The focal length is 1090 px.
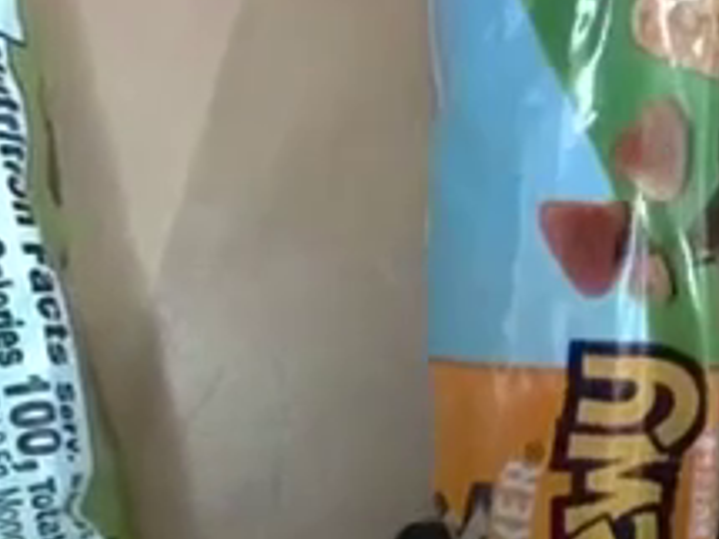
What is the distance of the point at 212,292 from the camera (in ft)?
0.36

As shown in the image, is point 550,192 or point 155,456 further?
point 155,456

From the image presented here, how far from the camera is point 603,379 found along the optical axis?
84 mm

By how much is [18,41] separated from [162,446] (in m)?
0.04

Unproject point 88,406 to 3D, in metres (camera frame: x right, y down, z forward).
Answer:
(-0.022, 0.012, 0.093)

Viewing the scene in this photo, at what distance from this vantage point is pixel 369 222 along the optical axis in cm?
10.8

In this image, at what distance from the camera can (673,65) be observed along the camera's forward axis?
84 millimetres

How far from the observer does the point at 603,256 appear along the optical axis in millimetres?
84

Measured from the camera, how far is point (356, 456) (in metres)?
0.10

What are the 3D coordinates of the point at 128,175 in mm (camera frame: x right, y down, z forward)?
(-22, -9, 110)

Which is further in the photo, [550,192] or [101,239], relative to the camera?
[101,239]

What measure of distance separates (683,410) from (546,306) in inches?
0.55

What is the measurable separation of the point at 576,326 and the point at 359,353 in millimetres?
28

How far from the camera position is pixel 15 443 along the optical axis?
0.09 meters

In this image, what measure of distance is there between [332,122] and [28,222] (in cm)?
3.1

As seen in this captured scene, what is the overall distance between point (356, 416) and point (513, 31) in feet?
0.13

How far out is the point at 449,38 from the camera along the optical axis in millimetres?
92

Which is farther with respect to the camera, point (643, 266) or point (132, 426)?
point (132, 426)

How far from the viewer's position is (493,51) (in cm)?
8.8

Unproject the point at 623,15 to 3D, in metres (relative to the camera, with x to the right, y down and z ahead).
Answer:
(0.020, -0.019, 0.084)

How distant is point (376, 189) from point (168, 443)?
0.03 meters
